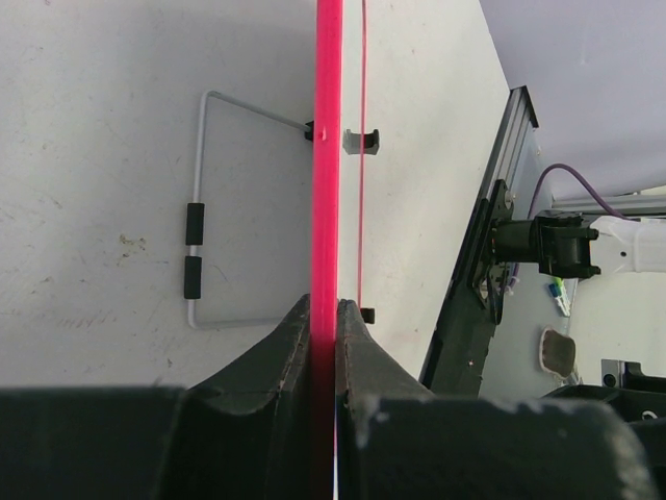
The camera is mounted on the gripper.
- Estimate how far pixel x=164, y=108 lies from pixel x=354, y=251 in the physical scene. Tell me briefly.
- Looks like 0.206 metres.
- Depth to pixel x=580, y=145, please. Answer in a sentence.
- It's about 0.826 metres away.
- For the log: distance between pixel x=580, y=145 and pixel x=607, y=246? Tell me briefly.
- Straight line: 0.382 metres.
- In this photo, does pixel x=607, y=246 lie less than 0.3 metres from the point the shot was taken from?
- no
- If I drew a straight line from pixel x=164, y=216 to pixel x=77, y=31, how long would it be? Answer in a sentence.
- My estimate is 0.105 metres.
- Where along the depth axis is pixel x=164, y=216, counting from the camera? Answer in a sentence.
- The depth is 0.273 metres.
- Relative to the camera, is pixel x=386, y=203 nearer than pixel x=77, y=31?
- no
